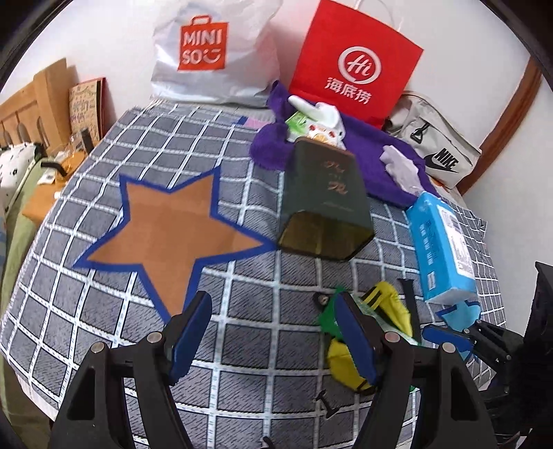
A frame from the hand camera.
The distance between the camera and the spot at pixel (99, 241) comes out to 15 centimeters.
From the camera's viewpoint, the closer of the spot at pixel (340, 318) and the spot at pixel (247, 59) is the spot at pixel (340, 318).
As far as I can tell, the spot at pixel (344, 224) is 17 centimeters from the camera.
